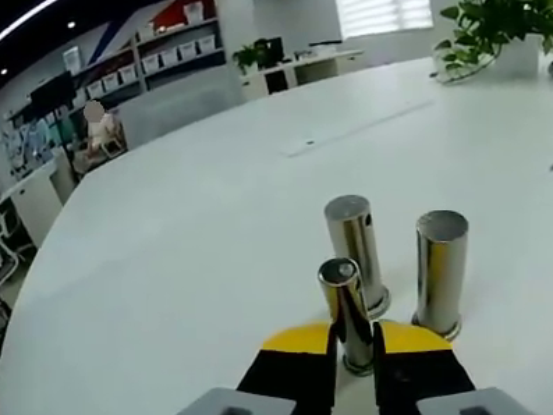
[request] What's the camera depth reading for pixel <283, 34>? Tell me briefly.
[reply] Close to 479.5 centimeters.
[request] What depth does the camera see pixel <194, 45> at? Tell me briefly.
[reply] Somewhere near 428.8 centimeters.
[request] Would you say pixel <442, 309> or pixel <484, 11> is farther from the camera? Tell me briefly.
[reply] pixel <484, 11>
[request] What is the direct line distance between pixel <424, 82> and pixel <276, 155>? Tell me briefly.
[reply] Roughly 48.9 centimeters.
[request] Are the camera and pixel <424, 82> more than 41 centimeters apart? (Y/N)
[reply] Y
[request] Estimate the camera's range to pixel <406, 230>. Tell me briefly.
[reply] Looks like 19.1 centimeters.
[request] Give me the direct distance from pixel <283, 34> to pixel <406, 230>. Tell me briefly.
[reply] Just about 560.4 centimeters.
